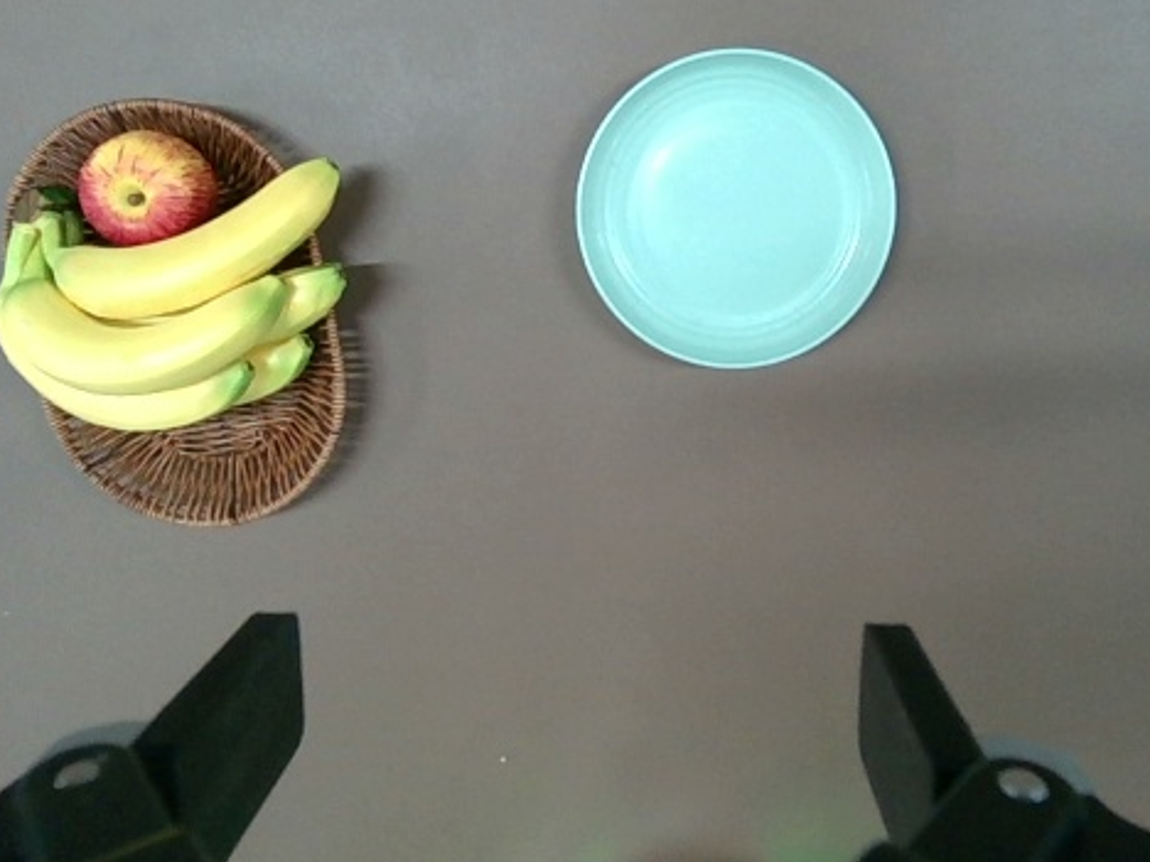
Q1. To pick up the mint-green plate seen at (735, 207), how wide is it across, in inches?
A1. about 7.8 inches

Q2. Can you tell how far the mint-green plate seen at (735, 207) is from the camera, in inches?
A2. about 24.2 inches

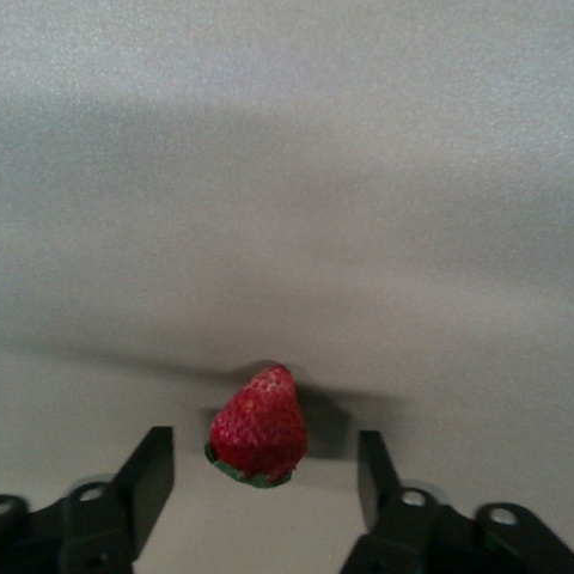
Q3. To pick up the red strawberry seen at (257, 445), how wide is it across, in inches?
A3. about 1.1 inches

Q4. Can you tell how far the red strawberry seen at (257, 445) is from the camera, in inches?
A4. about 5.5 inches

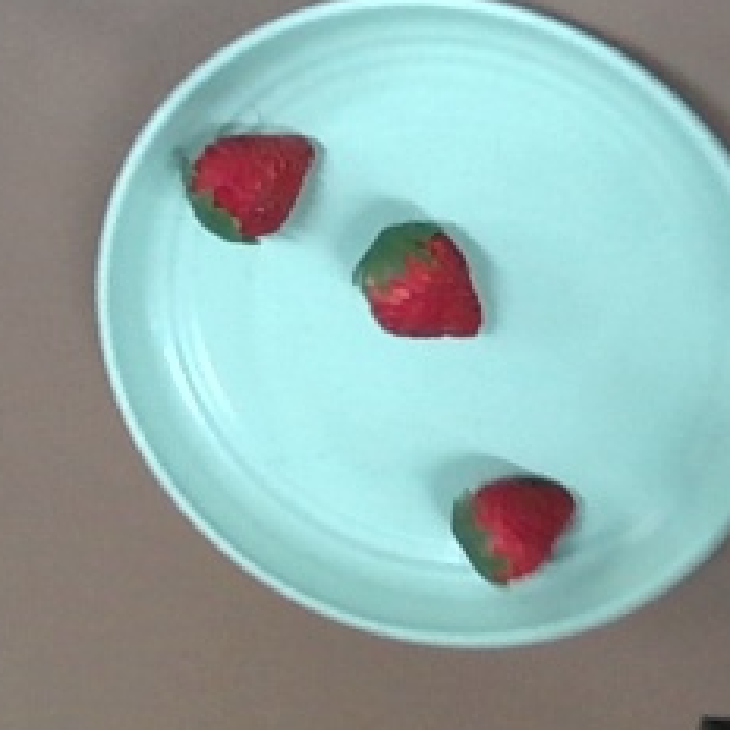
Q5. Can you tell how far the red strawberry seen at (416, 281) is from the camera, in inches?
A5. about 13.1 inches

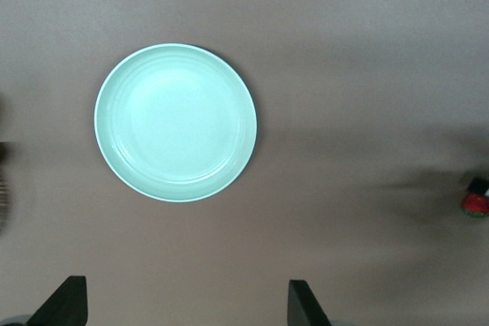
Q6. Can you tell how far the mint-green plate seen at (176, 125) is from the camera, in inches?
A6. about 17.3 inches

